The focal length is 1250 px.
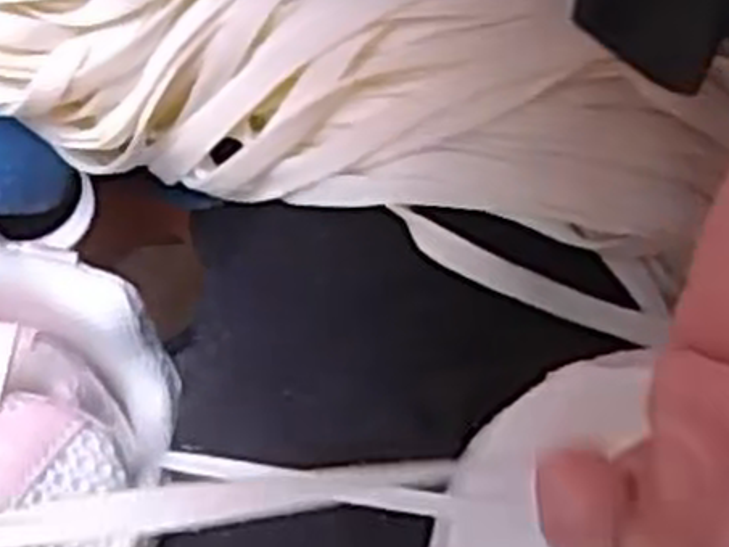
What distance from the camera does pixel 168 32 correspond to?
32.1cm

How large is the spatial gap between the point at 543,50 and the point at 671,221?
56 mm

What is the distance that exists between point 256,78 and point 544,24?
0.244ft

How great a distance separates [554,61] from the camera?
306mm

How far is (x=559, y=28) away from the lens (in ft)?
1.009

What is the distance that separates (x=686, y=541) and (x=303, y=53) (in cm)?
17.8

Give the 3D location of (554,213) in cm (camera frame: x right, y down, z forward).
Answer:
(4.7, -1.6, 31.9)

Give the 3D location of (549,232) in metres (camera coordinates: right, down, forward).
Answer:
(0.046, -0.011, 0.321)

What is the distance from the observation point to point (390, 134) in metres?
0.310

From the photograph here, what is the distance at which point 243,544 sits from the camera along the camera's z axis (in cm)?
30.0

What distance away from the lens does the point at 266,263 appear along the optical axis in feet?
1.083

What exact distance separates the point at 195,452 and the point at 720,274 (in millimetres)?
146

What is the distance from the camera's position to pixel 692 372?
218 mm

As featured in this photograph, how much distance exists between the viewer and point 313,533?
300 millimetres

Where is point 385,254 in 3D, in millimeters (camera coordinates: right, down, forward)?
(5, -5, 314)

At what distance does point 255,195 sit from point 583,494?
0.169 m

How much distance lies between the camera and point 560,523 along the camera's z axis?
18.6 centimetres
